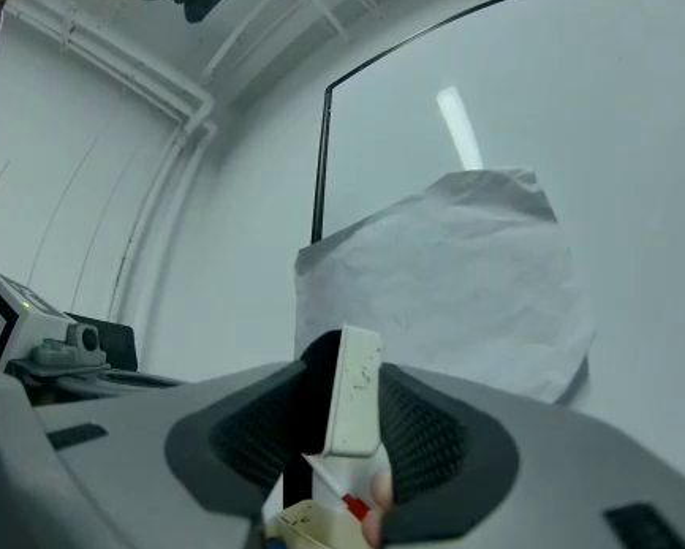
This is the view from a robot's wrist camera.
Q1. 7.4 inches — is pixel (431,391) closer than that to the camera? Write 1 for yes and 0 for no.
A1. 1

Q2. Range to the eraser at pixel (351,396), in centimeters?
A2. Estimated at 10.5 centimeters.

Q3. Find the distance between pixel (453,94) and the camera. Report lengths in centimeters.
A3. 25.3 centimeters, roughly.

